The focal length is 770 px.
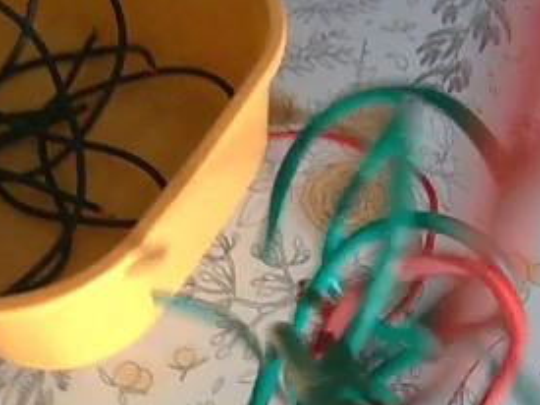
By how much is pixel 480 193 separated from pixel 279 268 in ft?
0.269

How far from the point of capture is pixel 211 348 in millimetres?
260

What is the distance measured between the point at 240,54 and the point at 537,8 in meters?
0.142

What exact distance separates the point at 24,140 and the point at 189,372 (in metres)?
0.125

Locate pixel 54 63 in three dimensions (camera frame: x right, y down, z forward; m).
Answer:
(-0.088, -0.056, 0.322)

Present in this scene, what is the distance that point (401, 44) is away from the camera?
1.123 feet

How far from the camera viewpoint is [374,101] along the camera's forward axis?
324 mm

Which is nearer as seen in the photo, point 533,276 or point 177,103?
point 533,276

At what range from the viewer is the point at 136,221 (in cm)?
28.4

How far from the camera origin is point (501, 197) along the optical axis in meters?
0.290

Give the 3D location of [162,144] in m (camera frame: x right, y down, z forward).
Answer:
(-0.043, -0.022, 0.310)

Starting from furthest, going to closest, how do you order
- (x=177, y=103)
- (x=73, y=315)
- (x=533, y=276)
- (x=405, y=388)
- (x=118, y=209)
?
(x=177, y=103)
(x=118, y=209)
(x=533, y=276)
(x=405, y=388)
(x=73, y=315)

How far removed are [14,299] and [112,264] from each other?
0.027m

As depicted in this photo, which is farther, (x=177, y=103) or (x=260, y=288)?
(x=177, y=103)

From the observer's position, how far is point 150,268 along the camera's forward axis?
0.780ft

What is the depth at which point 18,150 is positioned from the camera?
313 mm

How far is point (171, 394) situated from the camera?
0.251 meters
